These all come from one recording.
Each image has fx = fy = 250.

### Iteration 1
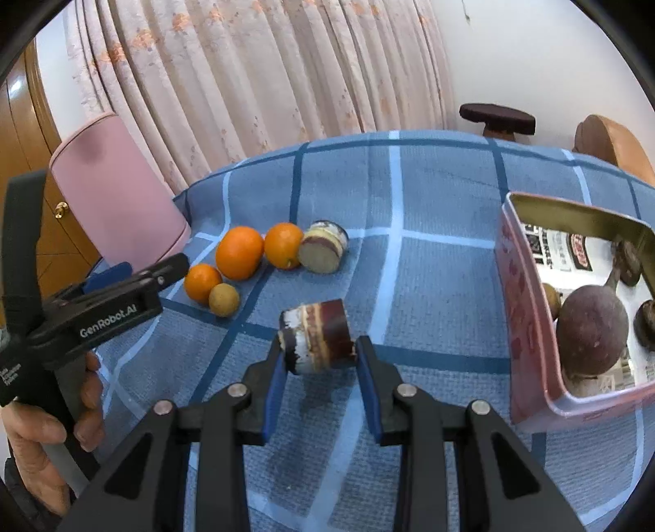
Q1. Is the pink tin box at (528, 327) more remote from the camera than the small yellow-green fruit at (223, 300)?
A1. No.

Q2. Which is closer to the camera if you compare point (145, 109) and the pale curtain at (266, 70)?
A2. Point (145, 109).

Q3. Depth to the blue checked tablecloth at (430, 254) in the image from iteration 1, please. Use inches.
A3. 6.9 inches.

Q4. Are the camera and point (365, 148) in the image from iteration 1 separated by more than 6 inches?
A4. Yes.


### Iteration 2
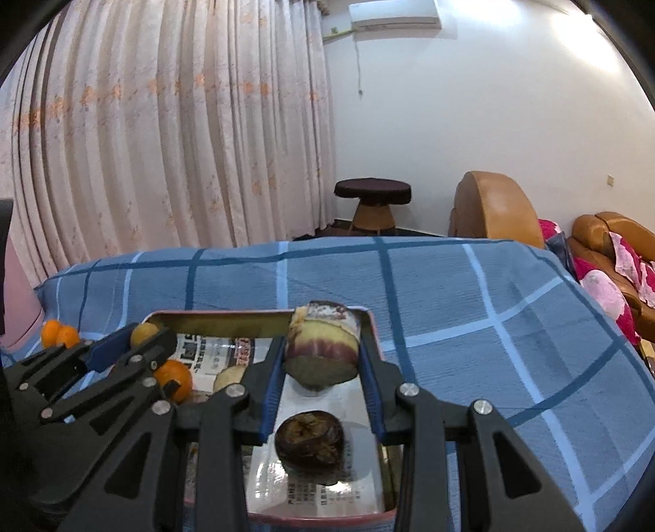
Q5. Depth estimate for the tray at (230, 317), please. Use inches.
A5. 7.8 inches.

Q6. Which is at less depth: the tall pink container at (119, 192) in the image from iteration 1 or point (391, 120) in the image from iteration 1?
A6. The tall pink container at (119, 192) in the image from iteration 1.

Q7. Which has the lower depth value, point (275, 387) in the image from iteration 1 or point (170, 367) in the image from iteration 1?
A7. Point (275, 387) in the image from iteration 1.


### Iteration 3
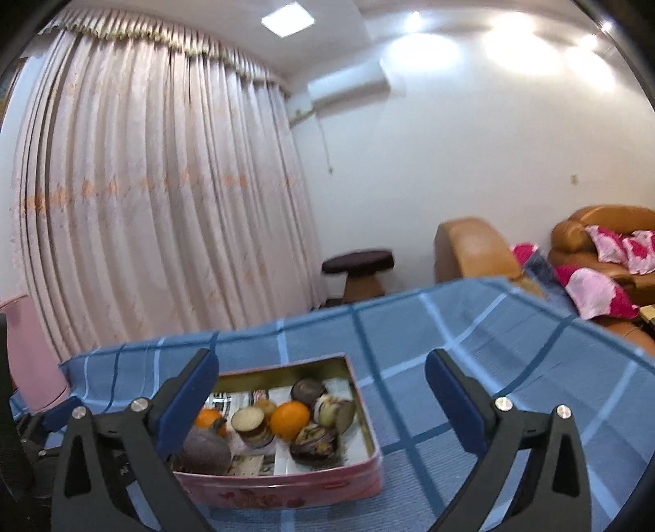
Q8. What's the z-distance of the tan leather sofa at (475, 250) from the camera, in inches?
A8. 38.4 inches.

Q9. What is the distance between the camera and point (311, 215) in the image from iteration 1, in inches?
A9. 9.4 inches.

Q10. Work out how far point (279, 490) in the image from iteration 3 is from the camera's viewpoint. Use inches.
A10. 4.7 inches.

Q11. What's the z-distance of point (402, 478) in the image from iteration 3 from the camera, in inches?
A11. 5.4 inches.

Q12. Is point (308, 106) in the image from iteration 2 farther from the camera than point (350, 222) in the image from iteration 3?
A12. No.

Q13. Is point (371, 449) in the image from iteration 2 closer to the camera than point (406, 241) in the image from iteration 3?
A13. Yes.

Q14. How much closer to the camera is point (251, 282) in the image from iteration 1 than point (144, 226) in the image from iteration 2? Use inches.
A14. 29.7 inches.

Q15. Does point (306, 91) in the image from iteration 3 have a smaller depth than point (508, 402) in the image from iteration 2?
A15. No.

